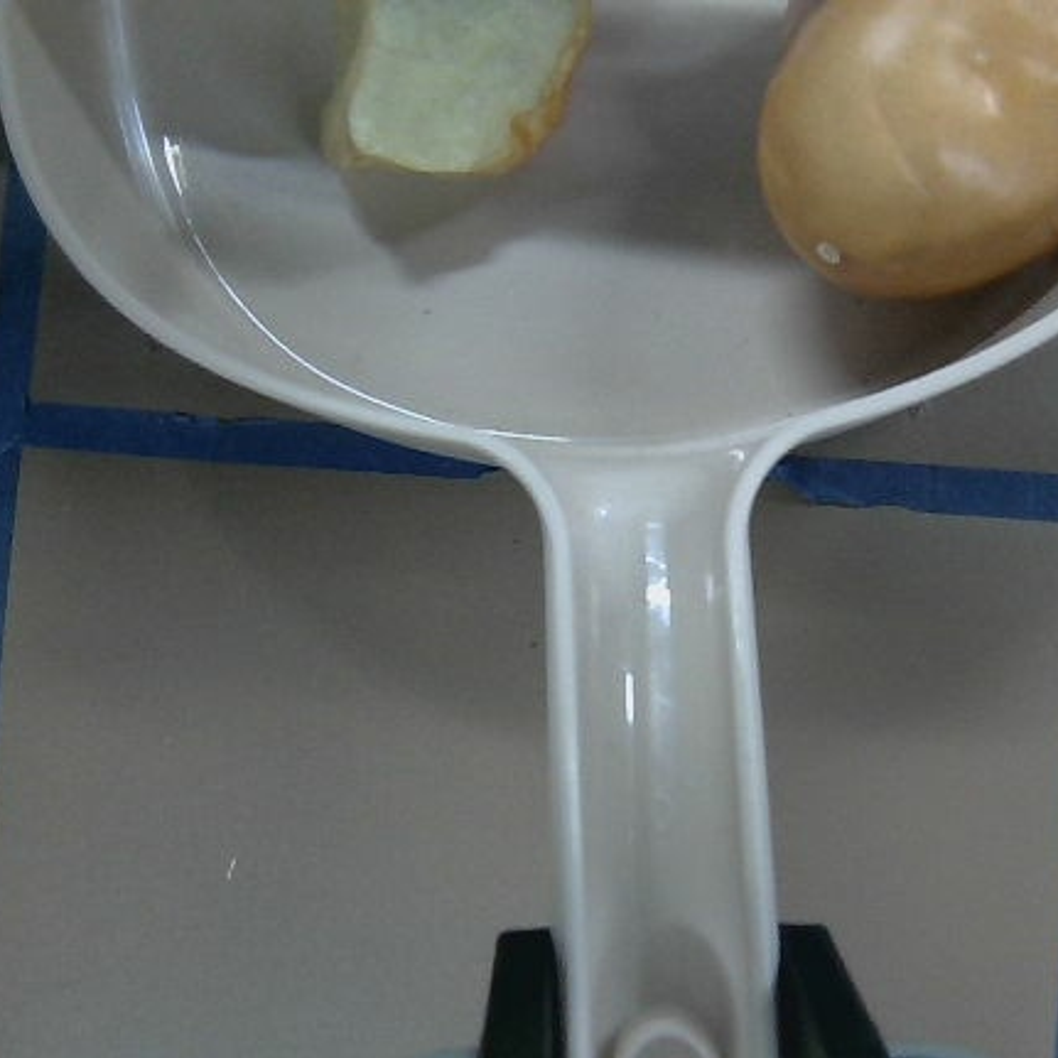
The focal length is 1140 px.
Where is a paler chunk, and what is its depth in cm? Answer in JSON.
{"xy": [455, 74], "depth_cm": 21.6}
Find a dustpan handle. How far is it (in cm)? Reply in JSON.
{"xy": [646, 740], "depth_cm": 15.8}
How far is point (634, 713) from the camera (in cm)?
15.8
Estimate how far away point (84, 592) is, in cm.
24.5
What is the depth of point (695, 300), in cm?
22.5
